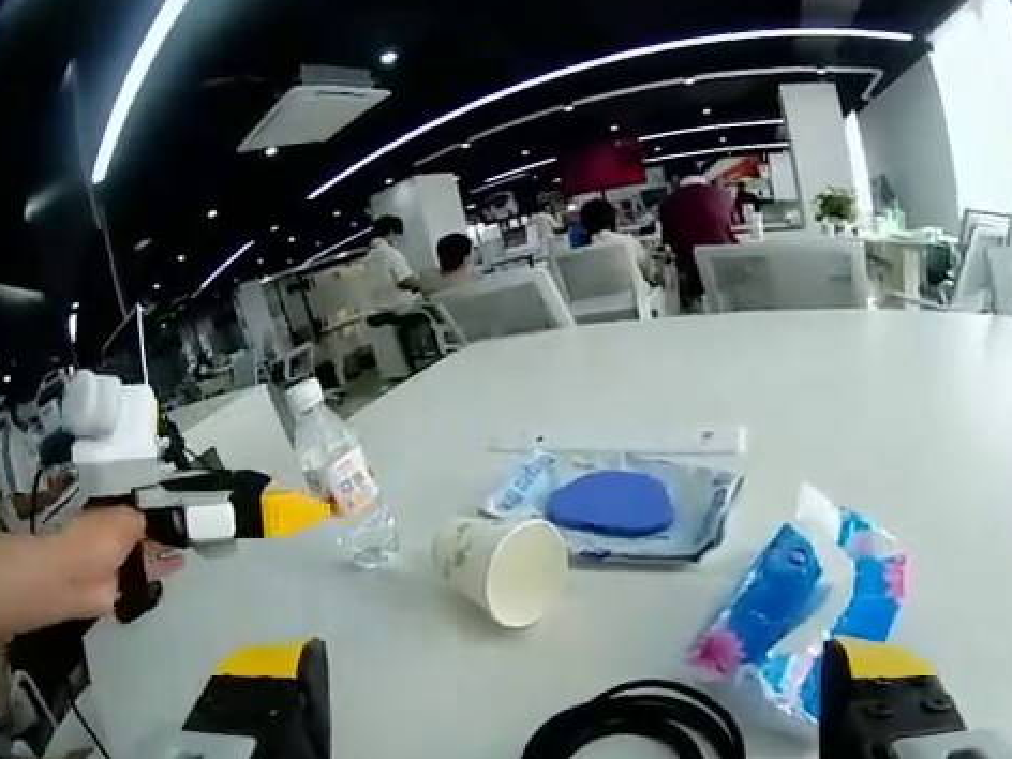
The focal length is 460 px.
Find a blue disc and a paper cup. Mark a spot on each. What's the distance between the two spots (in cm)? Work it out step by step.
Blue disc: at (627, 504), depth ~ 37.5 cm
Paper cup: at (509, 564), depth ~ 28.2 cm
Offset in the image plane ~ 9.1 cm
Depth offset = 37.5 - 28.2 = 9.3 cm
Distance = sqrt(offset in the image plane**2 + depth offset**2) = sqrt(9.1**2 + 9.3**2) = 13.0 cm
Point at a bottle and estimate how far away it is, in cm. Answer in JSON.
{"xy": [326, 447], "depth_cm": 34.3}
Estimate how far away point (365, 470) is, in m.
0.372
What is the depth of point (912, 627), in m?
0.205
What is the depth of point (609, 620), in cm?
28.9
